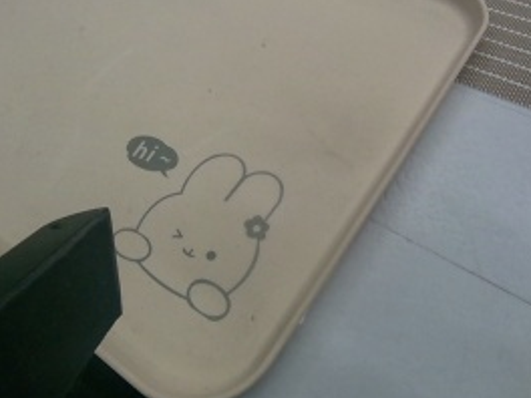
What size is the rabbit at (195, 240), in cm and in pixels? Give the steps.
Real span ≈ 6.7 cm
Endpoints: (162, 287), (246, 171)
Apparent span = √((246 - 162)² + (287 - 171)²) = 143 px
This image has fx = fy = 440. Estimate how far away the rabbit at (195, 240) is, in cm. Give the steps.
Distance = focal length · real span / apparent span = 440 · 6.7 / 143 = 20.6 cm
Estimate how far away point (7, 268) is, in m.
0.067
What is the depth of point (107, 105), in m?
0.248
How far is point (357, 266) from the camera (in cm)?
19.0
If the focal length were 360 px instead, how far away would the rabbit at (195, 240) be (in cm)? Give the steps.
Distance = focal length · real span / apparent span = 360 · 6.7 / 143 = 16.9 cm
